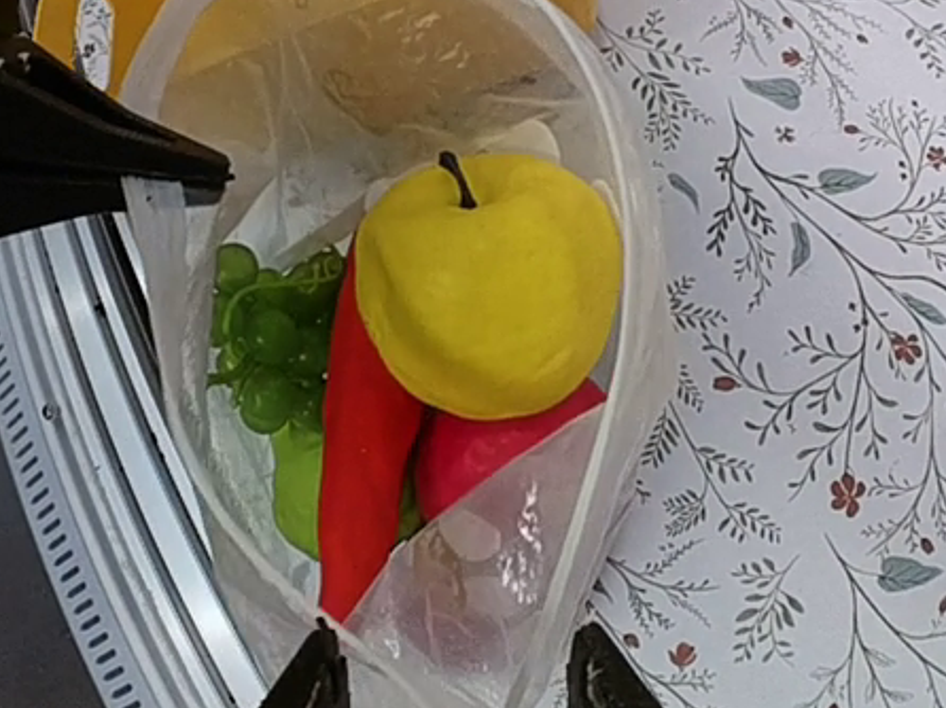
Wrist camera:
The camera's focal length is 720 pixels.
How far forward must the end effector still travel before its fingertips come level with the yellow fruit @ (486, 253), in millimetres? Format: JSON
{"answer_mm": 106}
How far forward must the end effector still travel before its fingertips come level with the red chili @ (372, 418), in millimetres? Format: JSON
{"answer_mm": 112}
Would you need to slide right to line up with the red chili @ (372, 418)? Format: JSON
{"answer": false}
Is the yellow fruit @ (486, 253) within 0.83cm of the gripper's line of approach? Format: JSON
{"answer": false}
